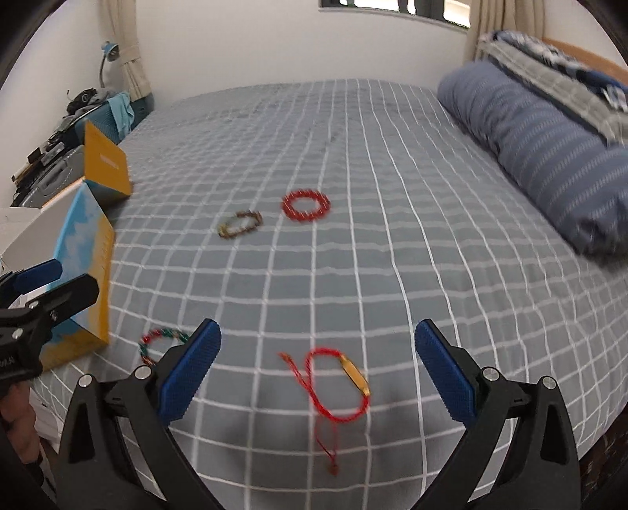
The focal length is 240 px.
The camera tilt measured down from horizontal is 47 deg.
